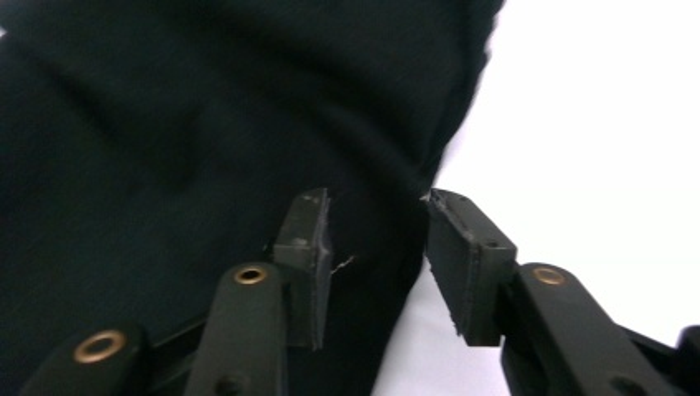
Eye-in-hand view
deeper of the spot at pixel (289, 78) and the spot at pixel (197, 240) = spot at pixel (289, 78)
range to the spot at pixel (347, 241) (inches) = 5.5
camera depth of the spot at pixel (614, 249) (inches) = 5.9
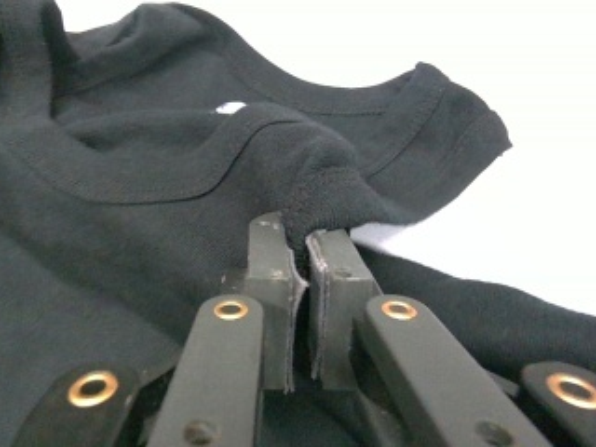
deeper of the spot at pixel (477, 69) and the spot at pixel (276, 176) = spot at pixel (477, 69)
range to the spot at pixel (583, 40) (inches) = 9.2
camera depth of the spot at pixel (136, 339) (inches) = 5.9
